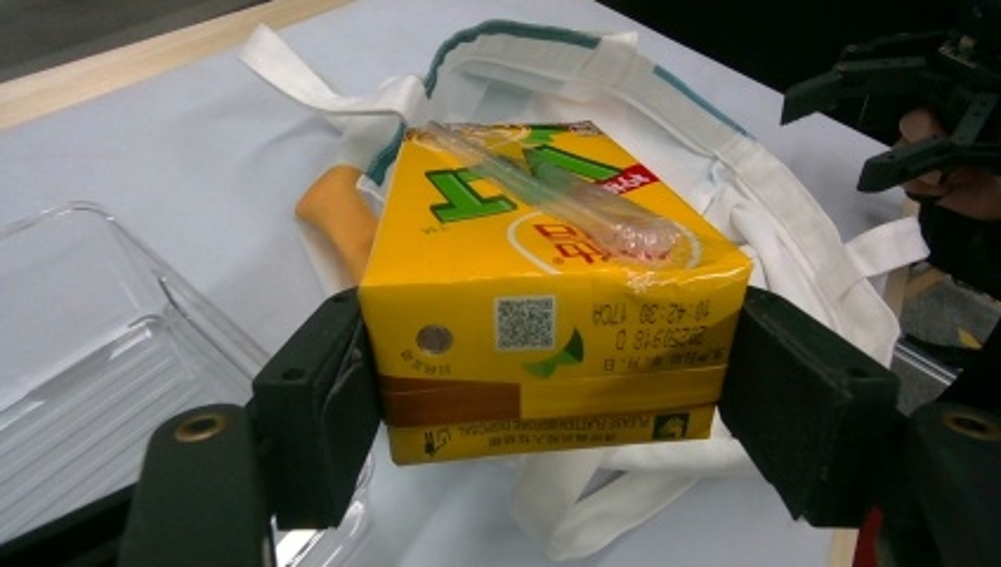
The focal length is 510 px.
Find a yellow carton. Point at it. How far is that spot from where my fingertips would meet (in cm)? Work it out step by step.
Where the fingertips would meet: at (547, 313), depth: about 11.2 cm
Yellow carton: at (551, 346), depth: about 8.4 cm
Ahead = object depth - fingertip depth = 8.4 - 11.2 = -2.8 cm
Right of the fingertips: about -0.2 cm
Down from the fingertips: about 0.4 cm
Distance = sqrt(ahead^2 + right^2 + down^2) = sqrt((-2.8)^2 + (-0.2)^2 + 0.4^2) = 2.8 cm
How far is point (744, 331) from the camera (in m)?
0.083
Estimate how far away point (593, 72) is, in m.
0.335
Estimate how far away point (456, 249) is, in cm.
8.7
